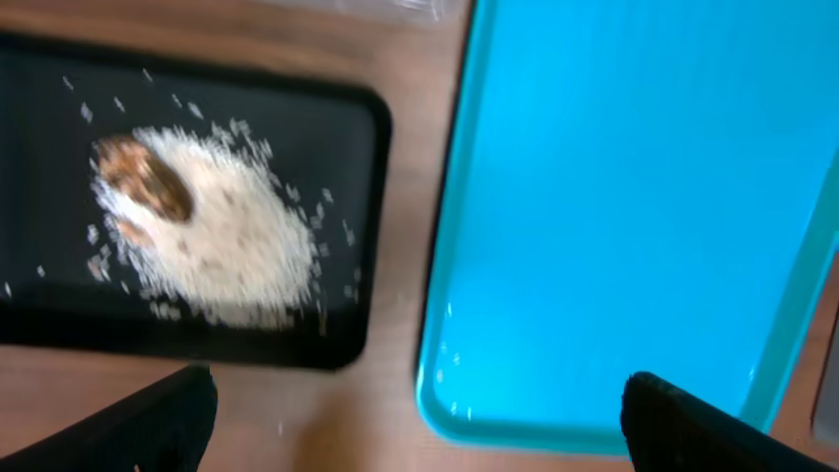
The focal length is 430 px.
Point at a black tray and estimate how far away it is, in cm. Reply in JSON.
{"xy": [321, 122], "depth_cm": 27.9}
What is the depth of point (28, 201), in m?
0.274
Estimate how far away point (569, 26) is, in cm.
28.1
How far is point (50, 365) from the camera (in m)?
0.303
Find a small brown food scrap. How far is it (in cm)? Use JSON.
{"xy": [135, 172], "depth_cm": 25.7}
